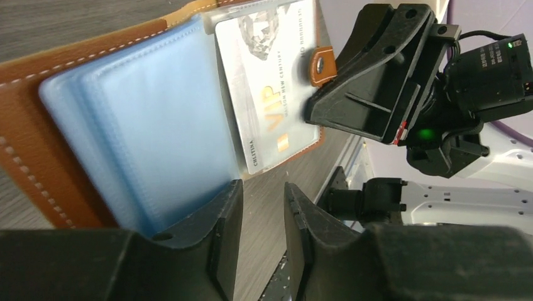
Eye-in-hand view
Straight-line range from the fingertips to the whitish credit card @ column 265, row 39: 75 mm.
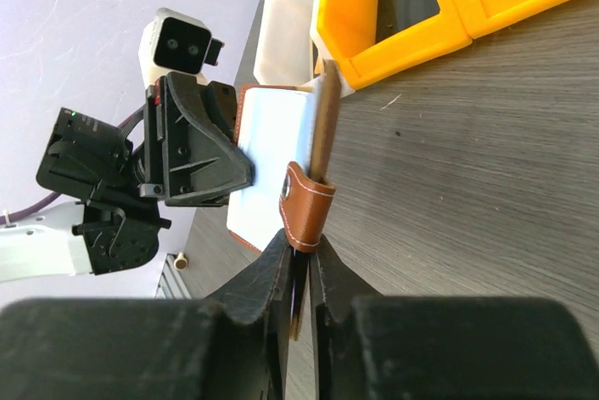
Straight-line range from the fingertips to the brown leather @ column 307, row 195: 39 mm.
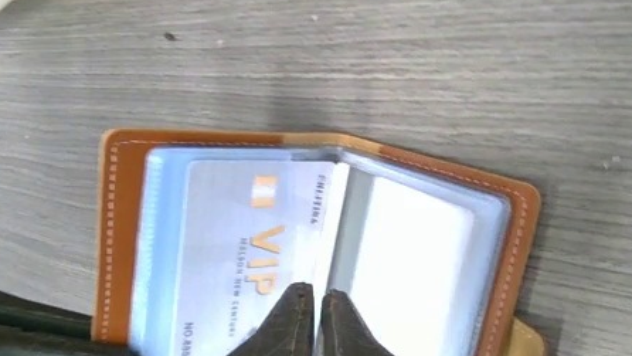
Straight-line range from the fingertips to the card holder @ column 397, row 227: 64 mm.
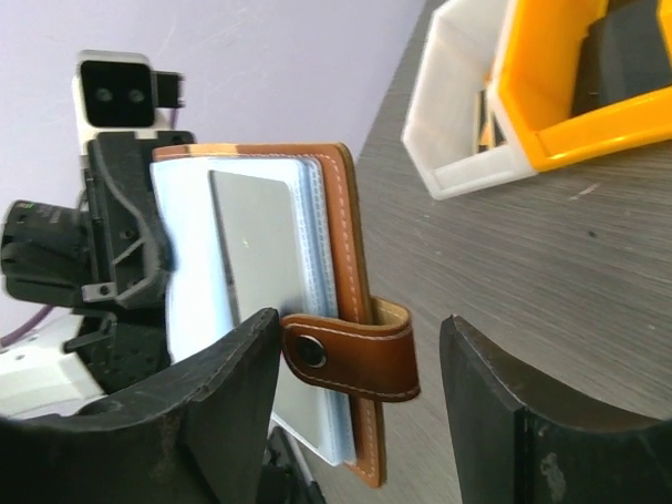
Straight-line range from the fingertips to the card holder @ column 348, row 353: 26 mm.
